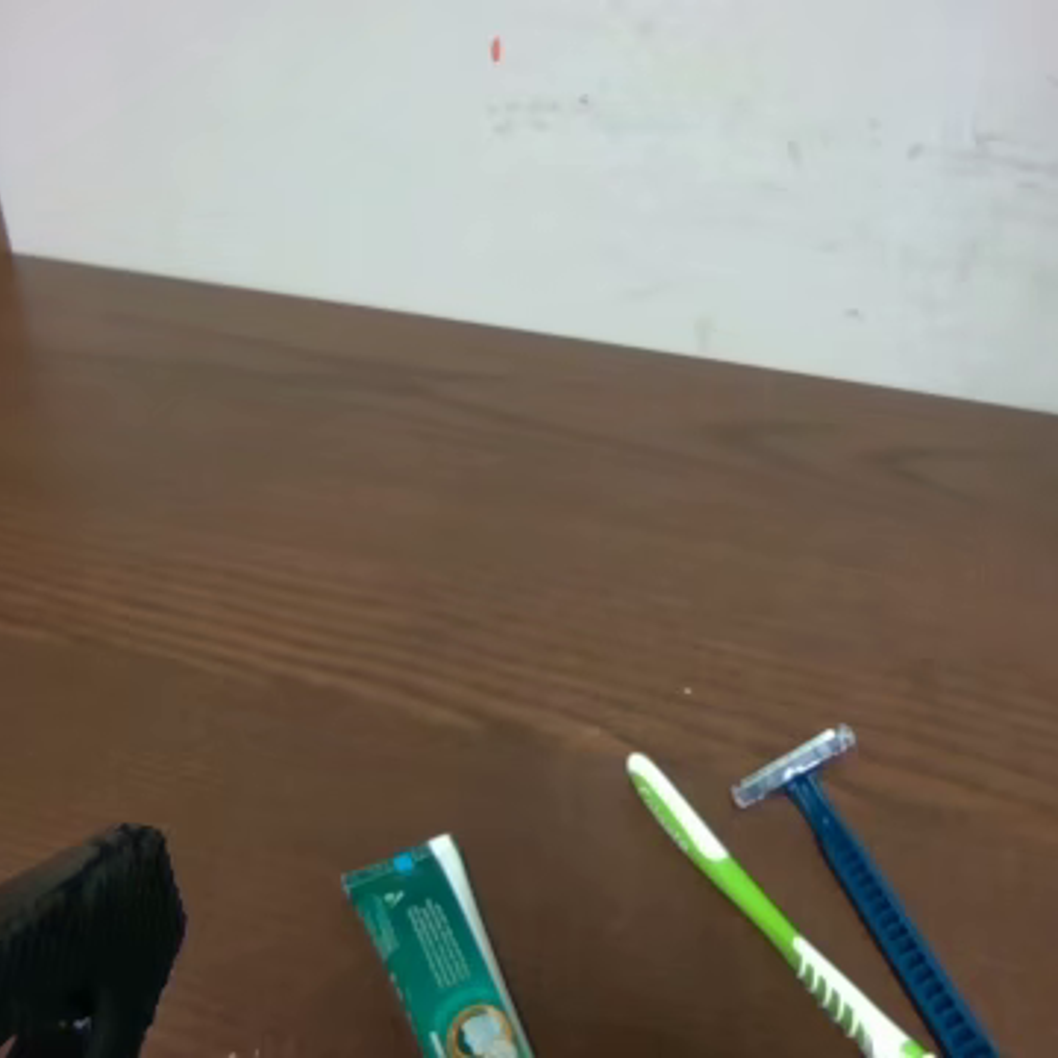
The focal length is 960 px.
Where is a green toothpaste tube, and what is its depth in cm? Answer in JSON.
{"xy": [412, 897], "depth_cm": 26.4}
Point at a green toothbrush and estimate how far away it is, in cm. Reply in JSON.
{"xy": [856, 1015], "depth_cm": 24.5}
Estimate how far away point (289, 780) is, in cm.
30.7
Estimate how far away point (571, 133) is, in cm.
55.5
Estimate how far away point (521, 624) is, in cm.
38.1
